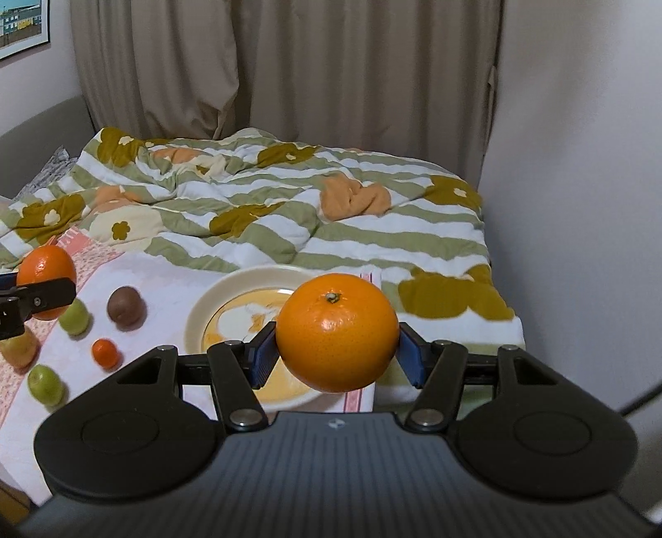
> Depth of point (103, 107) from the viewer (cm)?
123.2 centimetres.
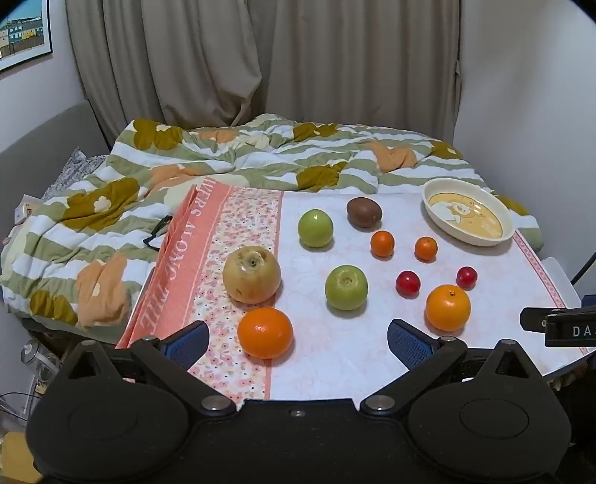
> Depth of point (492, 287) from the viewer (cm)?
34.8 centimetres.
